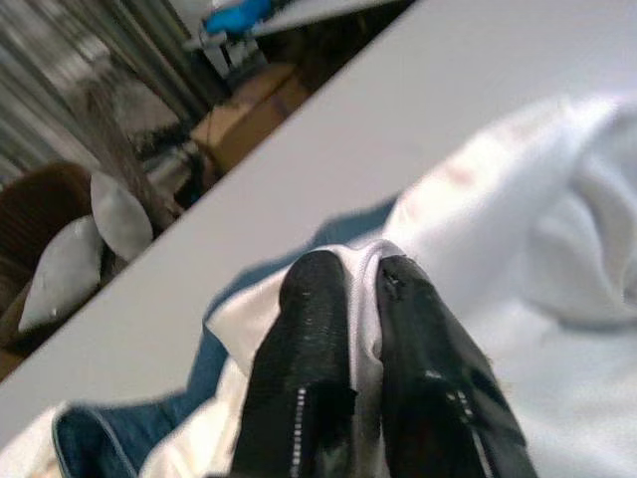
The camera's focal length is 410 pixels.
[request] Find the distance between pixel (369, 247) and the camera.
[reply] about 9.4 cm
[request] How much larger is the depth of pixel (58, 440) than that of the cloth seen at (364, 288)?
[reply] about 11.3 cm
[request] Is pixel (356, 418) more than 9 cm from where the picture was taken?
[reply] nope
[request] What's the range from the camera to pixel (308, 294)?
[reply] about 7.3 cm
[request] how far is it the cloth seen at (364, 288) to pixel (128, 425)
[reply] about 18.5 cm
